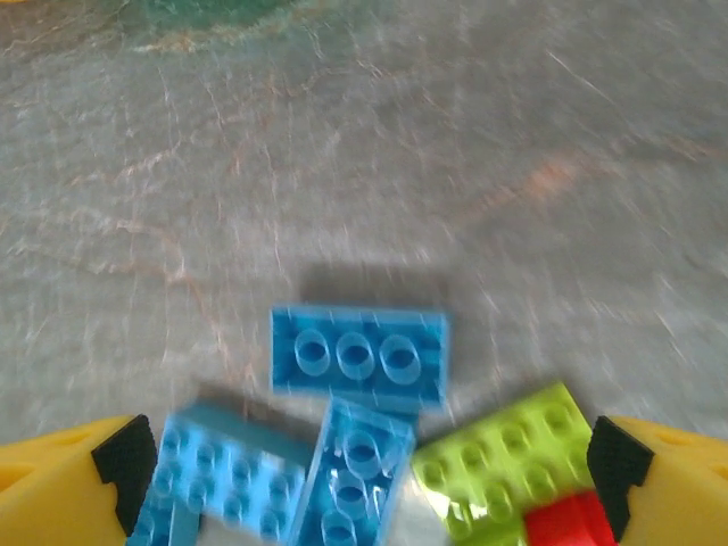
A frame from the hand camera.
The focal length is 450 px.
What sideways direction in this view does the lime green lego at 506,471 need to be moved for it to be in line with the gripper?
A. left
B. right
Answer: A.
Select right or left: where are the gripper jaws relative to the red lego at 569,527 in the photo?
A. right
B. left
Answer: B.
